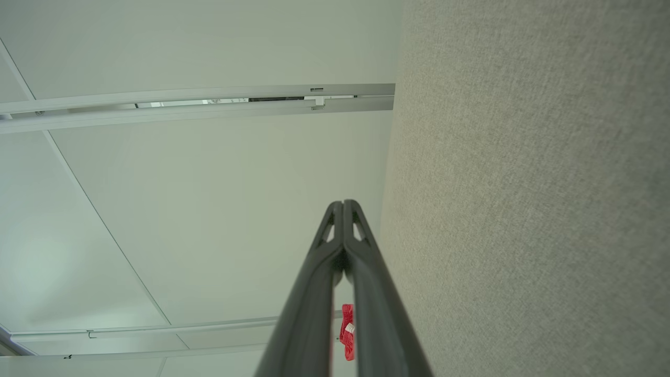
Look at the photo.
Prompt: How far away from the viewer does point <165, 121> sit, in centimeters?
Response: Approx. 71.3 centimeters

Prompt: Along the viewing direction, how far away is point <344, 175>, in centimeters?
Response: Approx. 85.6 centimeters

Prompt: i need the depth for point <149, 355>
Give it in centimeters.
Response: Approx. 117.5 centimeters

